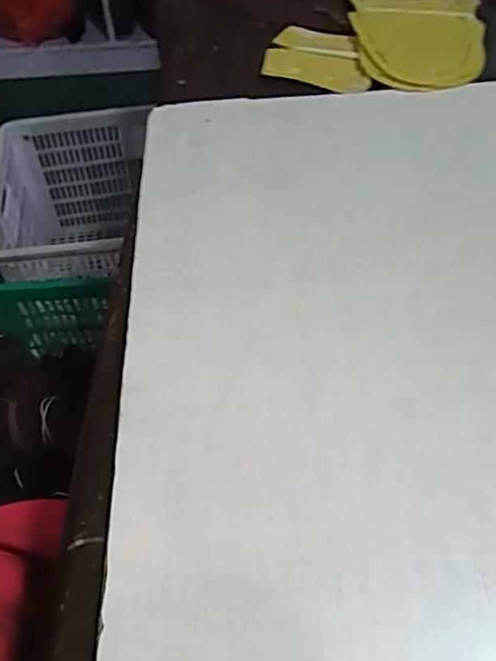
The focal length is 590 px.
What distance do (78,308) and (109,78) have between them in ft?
4.477

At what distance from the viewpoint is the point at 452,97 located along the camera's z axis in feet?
1.497

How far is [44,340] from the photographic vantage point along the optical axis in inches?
42.83

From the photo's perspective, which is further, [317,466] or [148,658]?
[317,466]

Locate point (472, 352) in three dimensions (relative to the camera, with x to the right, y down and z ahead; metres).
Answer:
(0.109, 0.011, 0.295)

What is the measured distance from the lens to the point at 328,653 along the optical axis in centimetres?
21.2

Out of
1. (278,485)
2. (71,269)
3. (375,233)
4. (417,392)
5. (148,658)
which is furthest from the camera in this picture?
(71,269)

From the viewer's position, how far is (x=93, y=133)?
1.336 m

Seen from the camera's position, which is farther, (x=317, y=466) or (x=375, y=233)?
(x=375, y=233)

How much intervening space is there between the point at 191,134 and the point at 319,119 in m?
0.092

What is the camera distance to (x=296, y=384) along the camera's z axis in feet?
0.932

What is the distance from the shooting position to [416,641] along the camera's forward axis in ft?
0.702

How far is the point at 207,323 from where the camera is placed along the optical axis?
307mm

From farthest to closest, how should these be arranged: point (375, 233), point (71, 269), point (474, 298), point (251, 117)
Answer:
point (71, 269), point (251, 117), point (375, 233), point (474, 298)

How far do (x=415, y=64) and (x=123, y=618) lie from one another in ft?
1.426

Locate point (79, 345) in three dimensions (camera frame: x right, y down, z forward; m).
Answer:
(-0.326, 0.030, 1.129)

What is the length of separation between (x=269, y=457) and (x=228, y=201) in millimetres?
176

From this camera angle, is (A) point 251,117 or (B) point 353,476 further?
(A) point 251,117

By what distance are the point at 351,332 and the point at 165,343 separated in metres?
0.095

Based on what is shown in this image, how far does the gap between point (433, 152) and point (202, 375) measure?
229 millimetres

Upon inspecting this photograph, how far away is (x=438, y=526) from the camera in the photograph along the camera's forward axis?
24.1cm

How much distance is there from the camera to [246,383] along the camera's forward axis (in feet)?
0.933

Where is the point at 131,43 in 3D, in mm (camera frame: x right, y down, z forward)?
(-400, -977, 2047)
